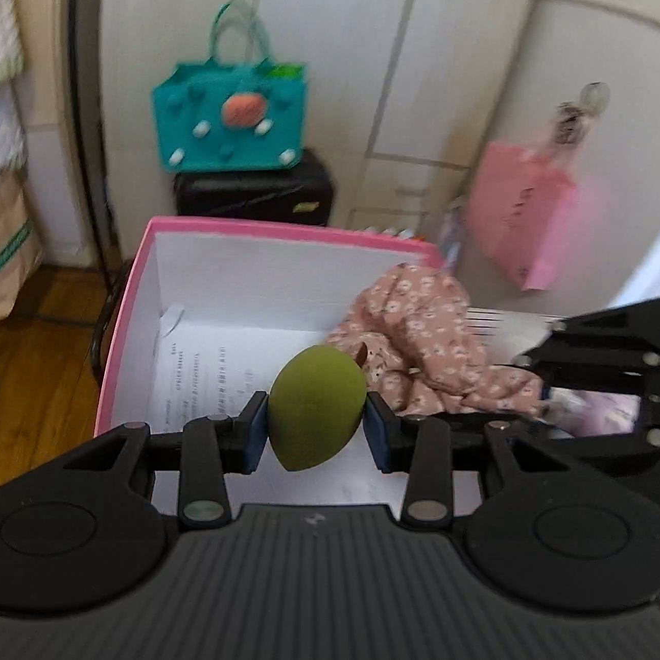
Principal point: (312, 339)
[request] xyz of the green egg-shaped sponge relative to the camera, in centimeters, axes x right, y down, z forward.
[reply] (0.2, 3.0, 14.0)
